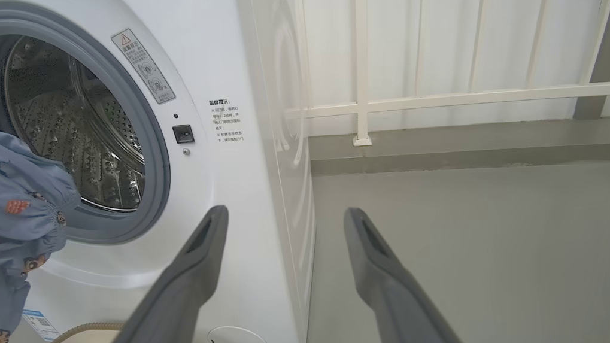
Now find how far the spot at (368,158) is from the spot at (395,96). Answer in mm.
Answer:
Approximately 247 mm
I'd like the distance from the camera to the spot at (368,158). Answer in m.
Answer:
Approximately 1.109 m
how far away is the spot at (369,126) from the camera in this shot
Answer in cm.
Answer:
Approximately 124.4 cm
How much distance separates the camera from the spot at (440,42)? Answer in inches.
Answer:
Approximately 39.3 in
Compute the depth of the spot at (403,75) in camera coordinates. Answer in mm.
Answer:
Approximately 1059 mm
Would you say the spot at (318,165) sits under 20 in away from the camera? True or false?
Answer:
False
